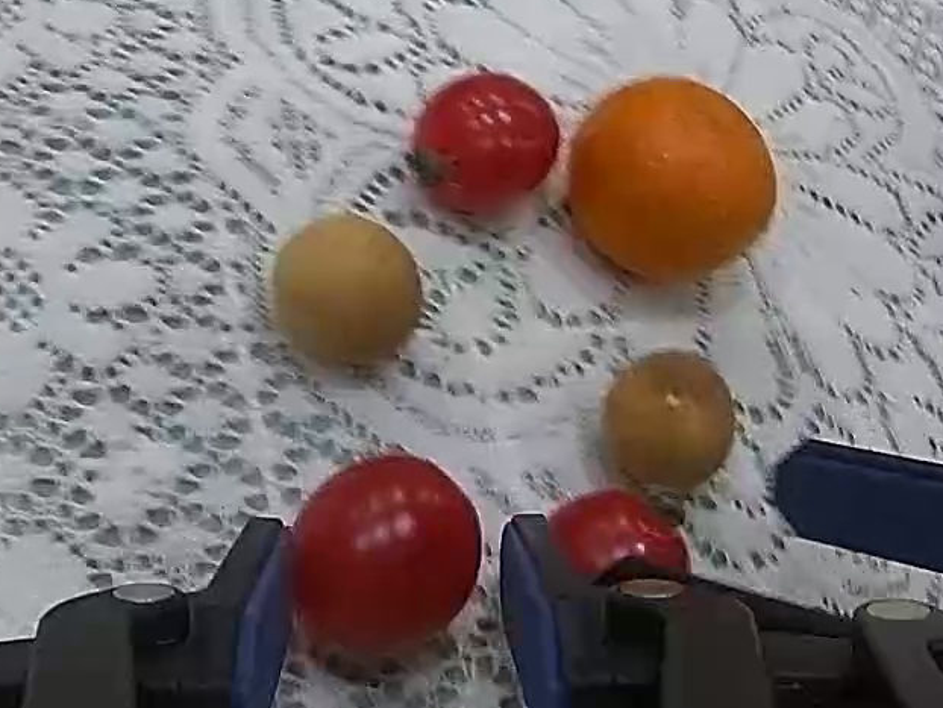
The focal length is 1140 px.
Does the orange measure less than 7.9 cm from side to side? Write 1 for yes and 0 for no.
1

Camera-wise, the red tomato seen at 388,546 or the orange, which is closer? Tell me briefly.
The red tomato, it seems.

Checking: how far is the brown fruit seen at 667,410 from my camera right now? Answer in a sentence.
The depth is 20.7 cm.

